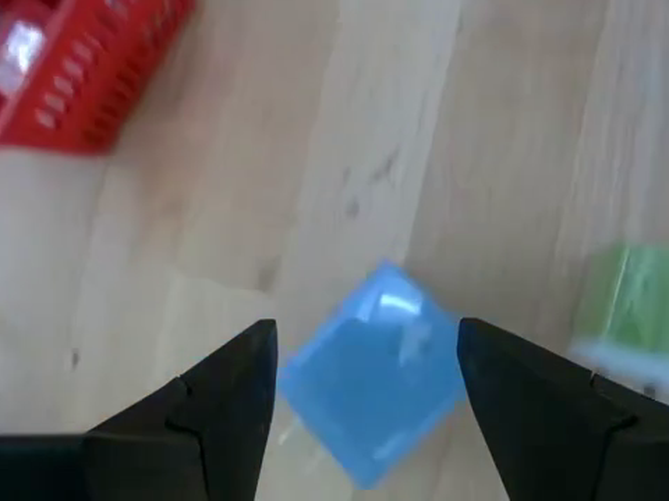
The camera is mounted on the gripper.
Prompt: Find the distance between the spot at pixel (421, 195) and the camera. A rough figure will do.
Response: 170 millimetres

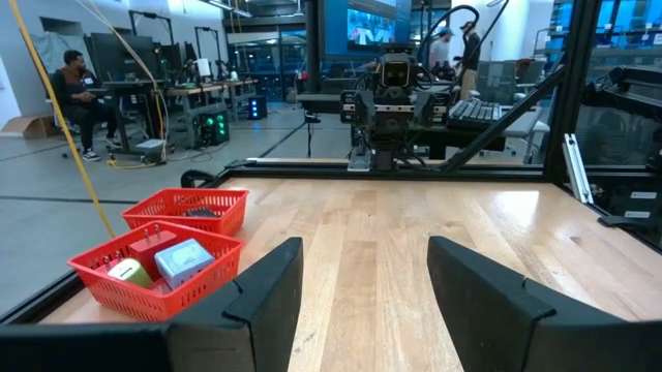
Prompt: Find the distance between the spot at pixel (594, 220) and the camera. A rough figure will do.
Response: 544 millimetres

